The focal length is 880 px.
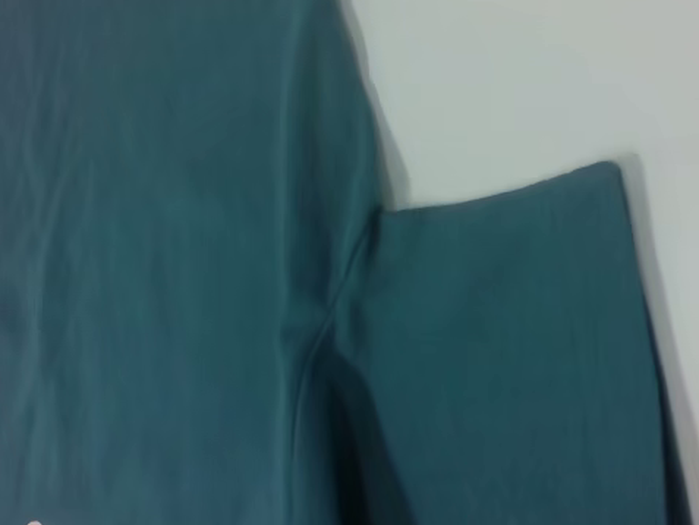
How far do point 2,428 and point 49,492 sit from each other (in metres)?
0.05

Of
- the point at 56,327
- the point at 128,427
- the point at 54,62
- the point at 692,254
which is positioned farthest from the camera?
the point at 54,62

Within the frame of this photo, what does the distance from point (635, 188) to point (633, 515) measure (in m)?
0.08

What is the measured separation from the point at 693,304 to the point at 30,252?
0.978ft

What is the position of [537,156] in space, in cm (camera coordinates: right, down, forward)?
(5.5, -3.1, 25.6)

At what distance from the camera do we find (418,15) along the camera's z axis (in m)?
0.30

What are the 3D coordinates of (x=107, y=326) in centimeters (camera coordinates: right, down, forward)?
(-9.5, 2.5, 35.4)

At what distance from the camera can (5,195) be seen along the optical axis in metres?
0.44

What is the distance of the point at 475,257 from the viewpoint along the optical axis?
0.26 m

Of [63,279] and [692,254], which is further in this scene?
[63,279]

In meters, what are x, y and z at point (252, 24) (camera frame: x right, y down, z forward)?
(-0.039, -0.096, 0.358)

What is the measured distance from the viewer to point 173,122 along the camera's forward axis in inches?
14.62

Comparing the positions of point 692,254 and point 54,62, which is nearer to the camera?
point 692,254

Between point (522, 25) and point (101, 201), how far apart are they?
0.20m

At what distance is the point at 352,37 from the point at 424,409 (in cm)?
14.4

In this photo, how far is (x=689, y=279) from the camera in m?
0.22

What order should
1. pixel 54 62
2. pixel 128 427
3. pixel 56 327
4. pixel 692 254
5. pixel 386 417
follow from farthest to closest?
pixel 54 62, pixel 56 327, pixel 128 427, pixel 386 417, pixel 692 254

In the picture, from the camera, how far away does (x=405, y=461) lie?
248 millimetres

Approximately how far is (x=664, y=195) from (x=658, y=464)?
0.07 m

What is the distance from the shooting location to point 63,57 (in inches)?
17.51

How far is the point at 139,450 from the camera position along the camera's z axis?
319mm

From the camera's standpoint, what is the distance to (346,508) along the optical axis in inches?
9.91

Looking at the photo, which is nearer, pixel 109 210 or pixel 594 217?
pixel 594 217
